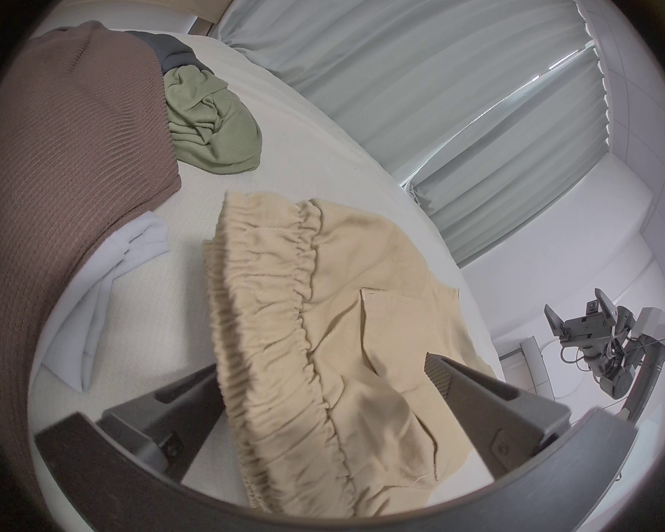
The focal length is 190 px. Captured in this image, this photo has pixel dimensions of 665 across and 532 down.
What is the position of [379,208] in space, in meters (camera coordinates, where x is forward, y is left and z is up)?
(0.372, -0.097, 0.119)

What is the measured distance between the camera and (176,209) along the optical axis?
89mm

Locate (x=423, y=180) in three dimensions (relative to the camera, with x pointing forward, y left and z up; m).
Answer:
(1.195, -0.648, 0.611)

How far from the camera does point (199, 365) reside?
0.07 meters

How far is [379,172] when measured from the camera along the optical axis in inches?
29.18

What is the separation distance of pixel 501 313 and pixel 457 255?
76.4cm

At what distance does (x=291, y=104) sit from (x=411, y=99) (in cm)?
80.4

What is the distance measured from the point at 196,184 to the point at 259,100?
0.29 m

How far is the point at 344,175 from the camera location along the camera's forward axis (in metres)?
0.33

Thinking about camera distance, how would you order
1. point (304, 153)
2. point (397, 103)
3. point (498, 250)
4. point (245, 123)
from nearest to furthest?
point (245, 123)
point (304, 153)
point (397, 103)
point (498, 250)

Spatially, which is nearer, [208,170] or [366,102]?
[208,170]

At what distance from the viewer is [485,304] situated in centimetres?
161.9

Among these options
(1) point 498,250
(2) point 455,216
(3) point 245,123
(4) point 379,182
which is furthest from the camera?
(1) point 498,250

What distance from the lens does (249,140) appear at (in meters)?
0.13

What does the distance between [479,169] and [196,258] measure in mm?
1652

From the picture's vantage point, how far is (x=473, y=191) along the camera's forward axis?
4.030ft

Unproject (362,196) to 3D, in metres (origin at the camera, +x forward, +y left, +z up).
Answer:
(0.329, -0.054, 0.127)

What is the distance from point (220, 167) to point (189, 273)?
8.8 centimetres

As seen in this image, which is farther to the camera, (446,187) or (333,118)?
(446,187)

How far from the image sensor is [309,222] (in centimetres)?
6.6

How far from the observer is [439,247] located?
78.7cm

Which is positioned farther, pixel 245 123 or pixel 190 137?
pixel 245 123

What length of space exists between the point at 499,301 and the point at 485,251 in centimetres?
56.7
